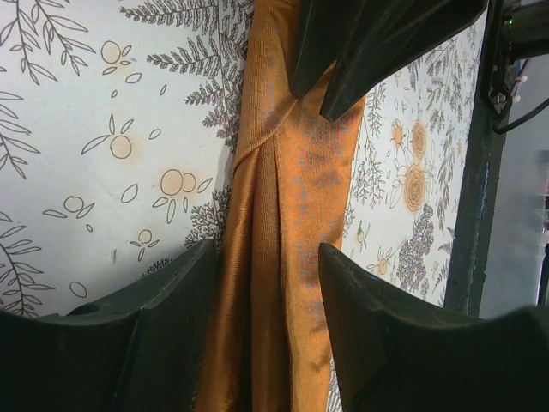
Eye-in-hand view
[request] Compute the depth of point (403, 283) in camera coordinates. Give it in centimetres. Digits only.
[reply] 28.5
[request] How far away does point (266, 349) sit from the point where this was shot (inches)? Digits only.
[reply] 6.1
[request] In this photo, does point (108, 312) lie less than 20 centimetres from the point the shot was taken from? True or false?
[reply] true
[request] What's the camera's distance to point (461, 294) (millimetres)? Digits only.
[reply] 386
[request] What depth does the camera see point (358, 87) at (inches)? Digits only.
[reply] 5.9
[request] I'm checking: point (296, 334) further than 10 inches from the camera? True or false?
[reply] false
